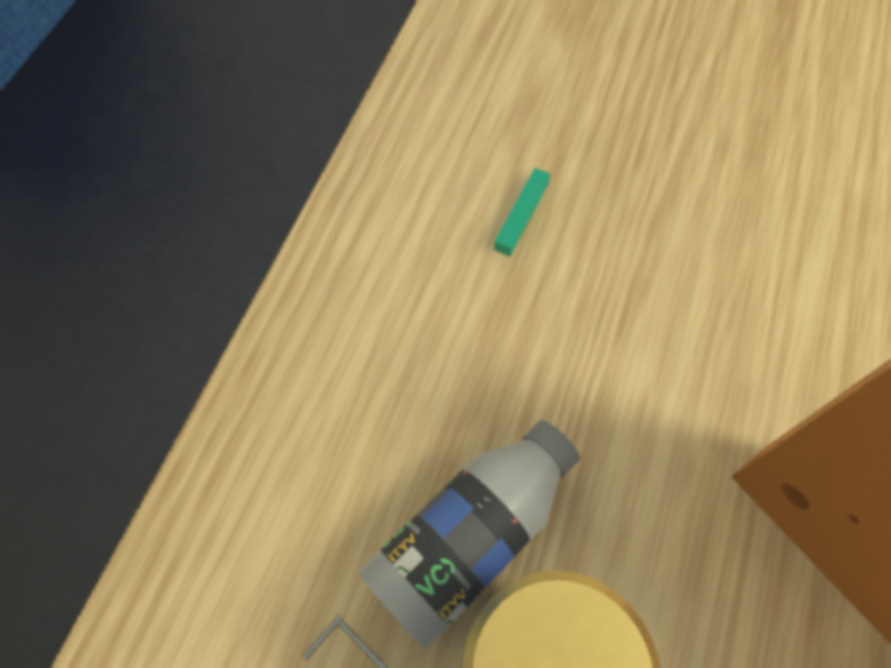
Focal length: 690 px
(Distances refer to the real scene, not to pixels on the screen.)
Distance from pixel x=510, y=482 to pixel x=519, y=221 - 18.5 centimeters
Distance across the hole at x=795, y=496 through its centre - 1.6 centimeters
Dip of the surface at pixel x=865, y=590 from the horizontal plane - 90°
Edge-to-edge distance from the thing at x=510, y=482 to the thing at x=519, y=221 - 12.2 centimeters
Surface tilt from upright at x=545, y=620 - 90°
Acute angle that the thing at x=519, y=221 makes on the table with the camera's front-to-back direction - 31°
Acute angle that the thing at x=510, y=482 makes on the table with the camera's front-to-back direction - 50°
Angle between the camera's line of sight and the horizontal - 65°
